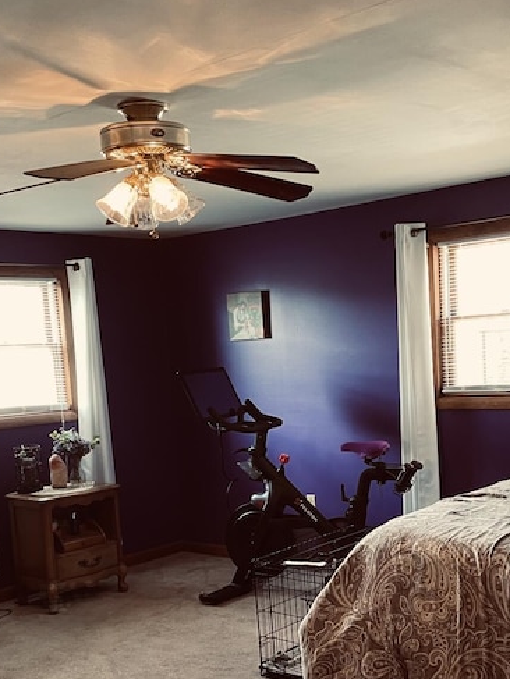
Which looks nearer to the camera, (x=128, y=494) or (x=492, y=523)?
(x=492, y=523)

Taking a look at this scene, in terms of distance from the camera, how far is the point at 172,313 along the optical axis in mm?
6757

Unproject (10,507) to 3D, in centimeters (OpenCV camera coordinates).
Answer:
(-154, 106, 551)

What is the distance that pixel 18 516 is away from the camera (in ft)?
18.0

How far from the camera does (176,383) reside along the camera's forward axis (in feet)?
22.2

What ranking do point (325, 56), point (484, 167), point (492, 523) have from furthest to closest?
point (484, 167)
point (492, 523)
point (325, 56)

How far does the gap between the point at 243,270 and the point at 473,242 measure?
5.84 ft

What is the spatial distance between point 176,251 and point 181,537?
2.19 meters

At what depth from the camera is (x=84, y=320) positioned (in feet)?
19.9

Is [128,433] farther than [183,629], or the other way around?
[128,433]

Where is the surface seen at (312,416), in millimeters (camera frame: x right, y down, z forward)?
(390, 524, 5889)

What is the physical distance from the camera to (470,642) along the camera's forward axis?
294 centimetres

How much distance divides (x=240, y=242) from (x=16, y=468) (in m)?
2.18

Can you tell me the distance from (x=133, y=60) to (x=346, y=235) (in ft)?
10.4

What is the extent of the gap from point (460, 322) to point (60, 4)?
3.44m

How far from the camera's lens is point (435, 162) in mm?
4431

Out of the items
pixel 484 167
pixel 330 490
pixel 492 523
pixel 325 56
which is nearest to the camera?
pixel 325 56

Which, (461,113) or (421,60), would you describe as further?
(461,113)

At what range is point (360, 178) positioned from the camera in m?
4.79

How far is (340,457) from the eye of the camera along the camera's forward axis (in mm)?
5730

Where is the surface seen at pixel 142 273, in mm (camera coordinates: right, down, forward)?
(-832, -481, 6671)

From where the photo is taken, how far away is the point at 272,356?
6.12 metres

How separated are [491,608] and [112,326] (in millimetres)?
4095
